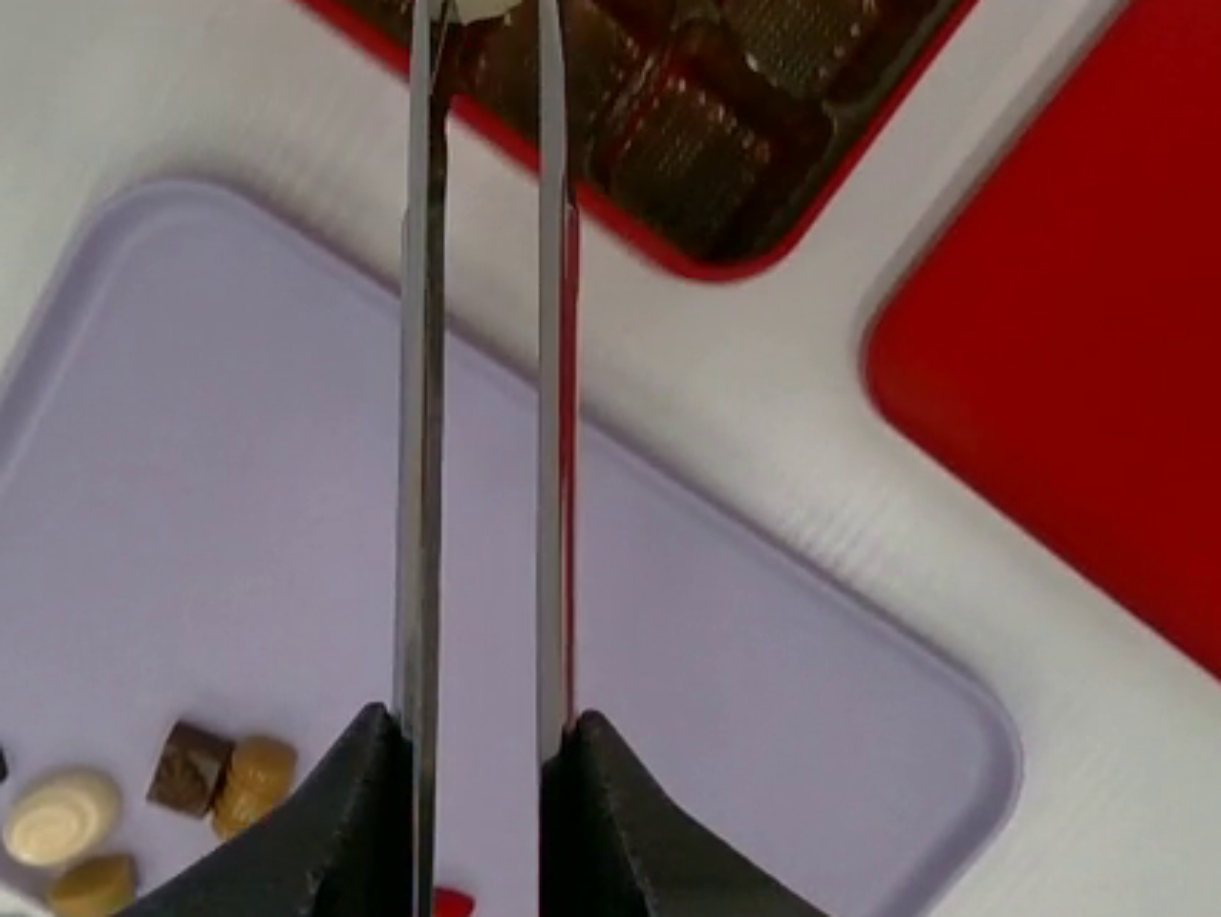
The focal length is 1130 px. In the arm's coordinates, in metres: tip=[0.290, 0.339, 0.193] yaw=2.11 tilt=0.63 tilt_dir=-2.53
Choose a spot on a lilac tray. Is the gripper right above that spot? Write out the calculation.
Lilac tray: pixel (153, 548)
Going straight down, the gripper lands at: (529, 511)
Offset right in the image ≈ -0.110 m
Offset up in the image ≈ -0.014 m
Image right, in the arm's axes = (cos(yaw), sin(yaw)) = (cos(2.11), sin(2.11)) = (-0.513, 0.858)
Image up, in the arm's axes = (-sin(yaw), cos(yaw)) = (-0.858, -0.513)
Move = offset right * image right + offset up * image up = -0.110 * (-0.513, 0.858) + (-0.014) * (-0.858, -0.513) = (0.068, -0.087) m
Target = tip + move = (0.290, 0.339) + (0.068, -0.087) = (0.358, 0.252) m
Distance to move = sqrt(0.068^2 + (-0.087)^2) = 0.110 m
Lined up (within 0.02 m)? 0.110 >= 0.02, so no
